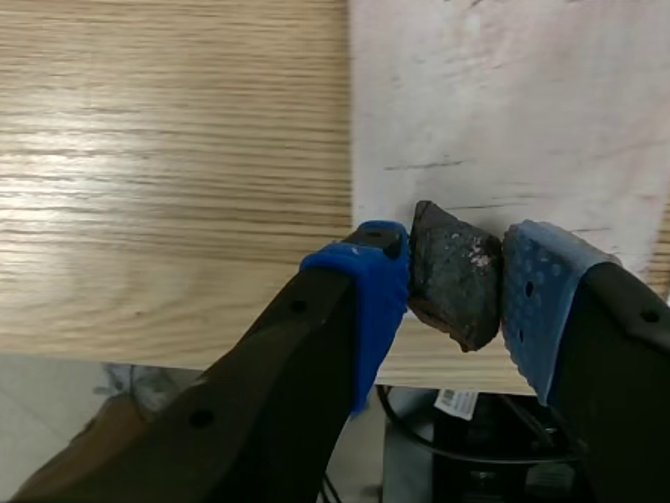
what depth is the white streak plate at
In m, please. 0.108 metres
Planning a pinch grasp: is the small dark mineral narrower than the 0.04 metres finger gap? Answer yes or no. yes
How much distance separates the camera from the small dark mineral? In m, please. 0.144 metres
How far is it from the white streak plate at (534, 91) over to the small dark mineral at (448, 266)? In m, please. 0.050 metres
